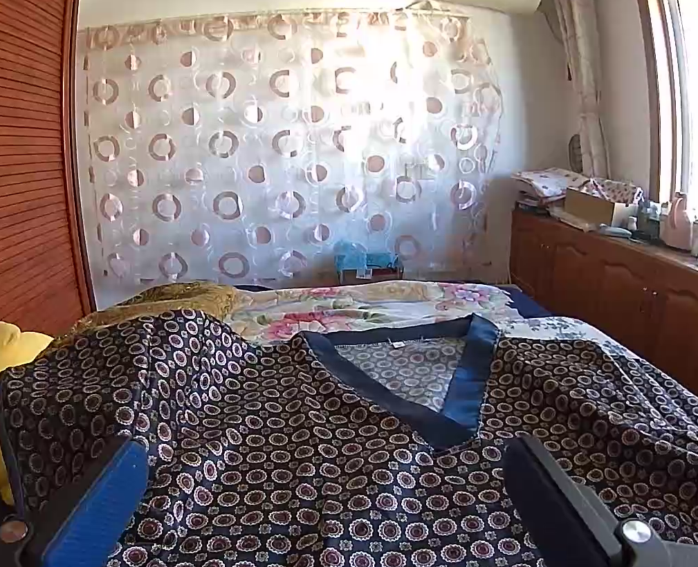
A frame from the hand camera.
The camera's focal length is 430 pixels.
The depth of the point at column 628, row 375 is 41.7 centimetres.
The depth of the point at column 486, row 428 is 34.2 centimetres.
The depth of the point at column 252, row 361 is 45.8 centimetres.
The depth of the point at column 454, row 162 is 214.3 centimetres.
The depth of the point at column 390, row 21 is 192.9 centimetres.
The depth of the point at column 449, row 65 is 202.1 centimetres.
